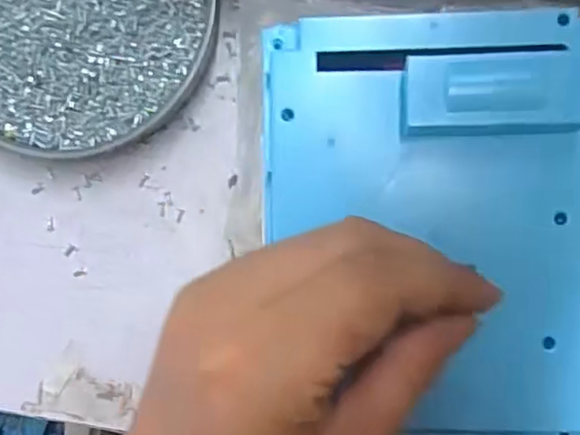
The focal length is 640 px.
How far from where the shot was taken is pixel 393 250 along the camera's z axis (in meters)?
0.170

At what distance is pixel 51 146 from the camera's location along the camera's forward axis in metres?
0.297

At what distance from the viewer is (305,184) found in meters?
0.237

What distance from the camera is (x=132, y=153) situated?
30.6 centimetres

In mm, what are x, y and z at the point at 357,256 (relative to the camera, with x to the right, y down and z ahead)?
(18, 11, 166)

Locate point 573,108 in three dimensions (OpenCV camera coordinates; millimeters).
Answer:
(93, -35, 212)

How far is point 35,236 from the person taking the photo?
31.1 cm

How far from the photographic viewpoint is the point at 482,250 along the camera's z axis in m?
0.229

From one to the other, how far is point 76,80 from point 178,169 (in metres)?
0.062

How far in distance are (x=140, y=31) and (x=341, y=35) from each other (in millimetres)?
108

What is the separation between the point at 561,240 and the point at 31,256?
239 mm

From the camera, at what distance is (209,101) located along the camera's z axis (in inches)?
11.90

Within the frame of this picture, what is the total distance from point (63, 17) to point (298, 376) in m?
0.227

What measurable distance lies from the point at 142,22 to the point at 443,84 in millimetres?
150

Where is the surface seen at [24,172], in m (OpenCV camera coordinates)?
(-0.128, -0.021, 0.310)

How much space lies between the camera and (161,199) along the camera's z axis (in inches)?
12.01

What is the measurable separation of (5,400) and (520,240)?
251 millimetres

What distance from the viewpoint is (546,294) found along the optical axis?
0.733 feet
